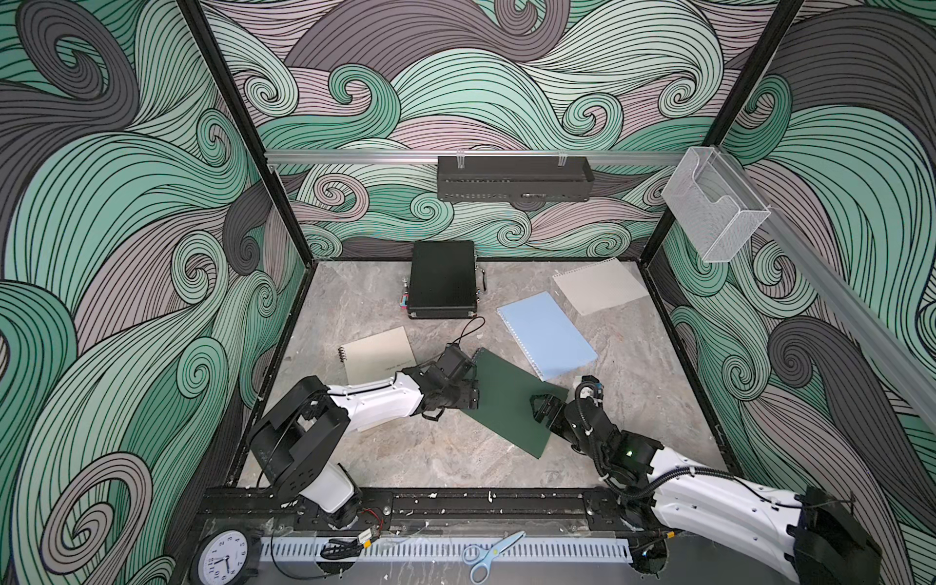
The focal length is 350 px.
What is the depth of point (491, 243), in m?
1.23
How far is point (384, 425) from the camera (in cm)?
87.0
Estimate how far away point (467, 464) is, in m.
0.81
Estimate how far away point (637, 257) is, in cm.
127.5
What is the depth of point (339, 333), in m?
1.04
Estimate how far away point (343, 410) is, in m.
0.47
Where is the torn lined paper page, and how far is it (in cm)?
(595, 287), 116.5 cm
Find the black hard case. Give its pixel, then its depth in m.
(444, 273), 1.141 m
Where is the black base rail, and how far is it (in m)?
(598, 503), 0.752 m
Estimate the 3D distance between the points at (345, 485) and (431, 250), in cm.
76.2
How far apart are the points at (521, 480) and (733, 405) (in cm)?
56.9
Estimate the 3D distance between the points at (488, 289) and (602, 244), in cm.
44.4
